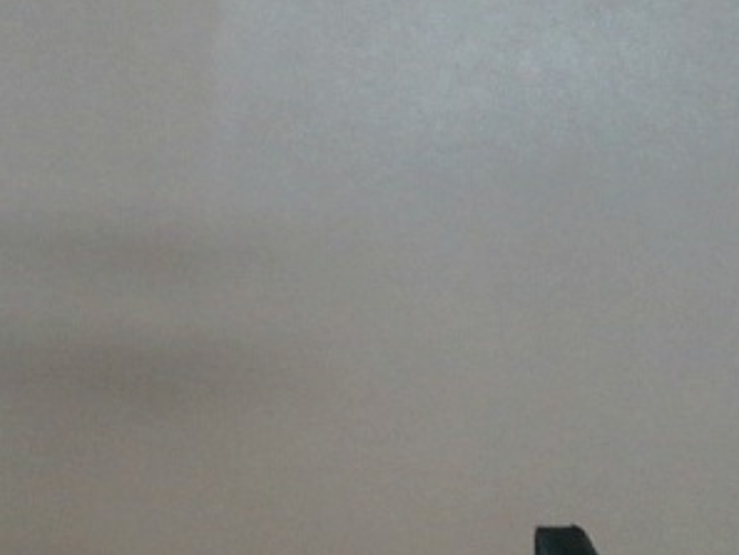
<question>Distance of the point at (172, 205) from the lens, in cm? Roughly is fine. Number only.</question>
<answer>62</answer>
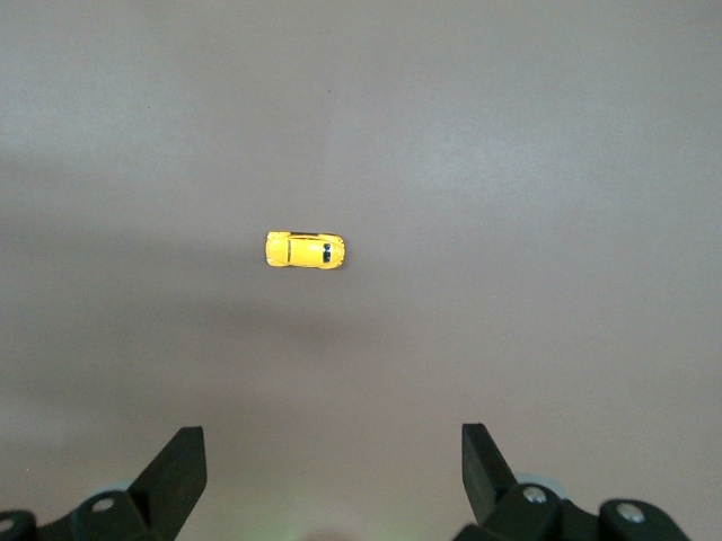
<question>Distance of the point at (604, 50) from the lens, in cm? Roughly is fine. Number only.</question>
<answer>53</answer>
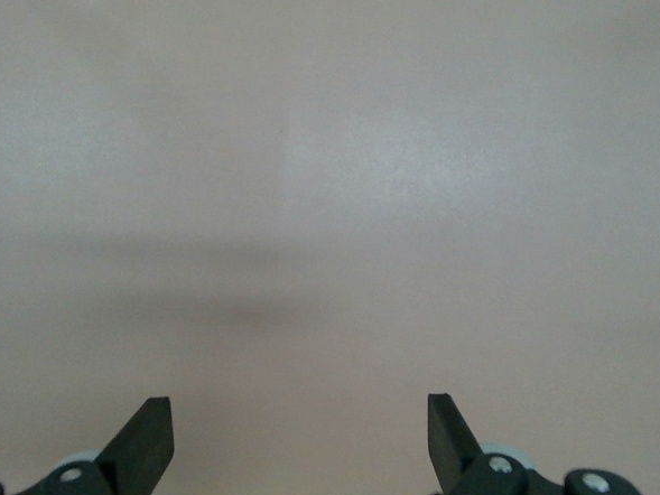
<question>Distance of the point at (201, 382) from the lens, in cm? Roughly is fine. Number only.</question>
<answer>63</answer>
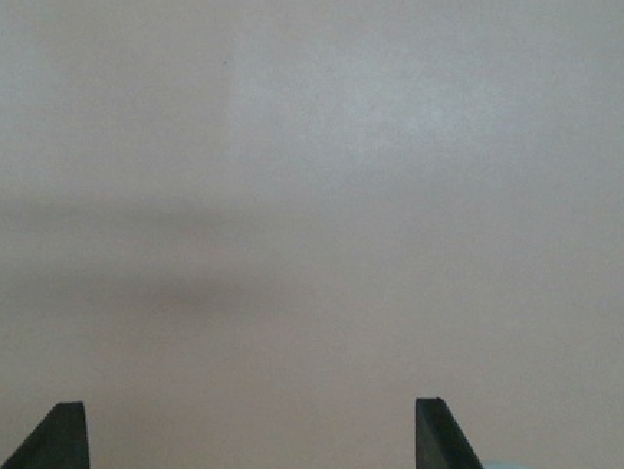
<question>Distance of the point at (512, 118) from the lens, in cm? Roughly is fine. Number only.</question>
<answer>60</answer>
